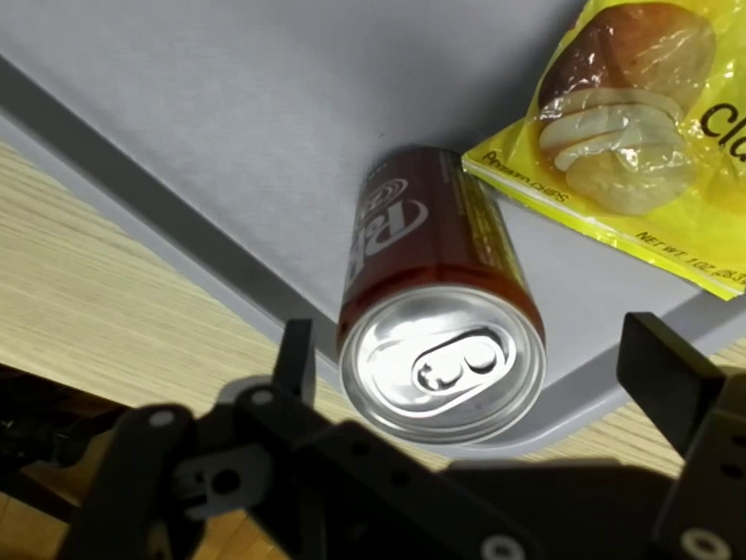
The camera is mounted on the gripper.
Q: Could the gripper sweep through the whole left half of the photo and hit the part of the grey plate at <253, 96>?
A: Yes
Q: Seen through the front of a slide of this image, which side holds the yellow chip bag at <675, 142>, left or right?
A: Right
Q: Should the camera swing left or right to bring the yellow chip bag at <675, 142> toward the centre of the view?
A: Right
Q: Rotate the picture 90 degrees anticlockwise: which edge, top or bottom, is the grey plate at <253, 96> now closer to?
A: Bottom
